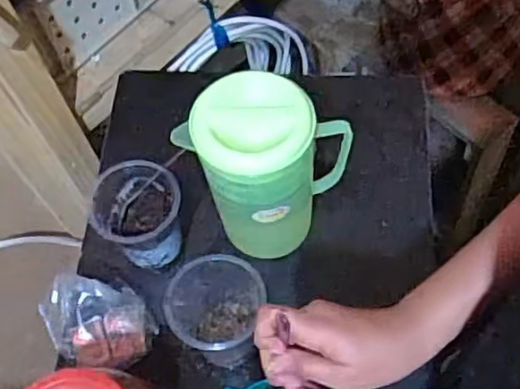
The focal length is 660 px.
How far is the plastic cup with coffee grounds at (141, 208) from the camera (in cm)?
67.8
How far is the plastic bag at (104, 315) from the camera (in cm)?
67.6
